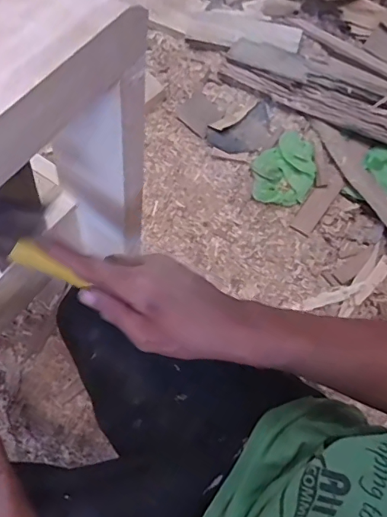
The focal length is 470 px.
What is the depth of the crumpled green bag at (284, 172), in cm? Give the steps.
Opposite edges: (287, 130), (287, 206)
Real size: about 15.5 cm
Size in pixels = 206 - 130 = 76 px
Depth = focal length * real size / size in pixels = 470 * 15.5 / 76 = 95.9 cm
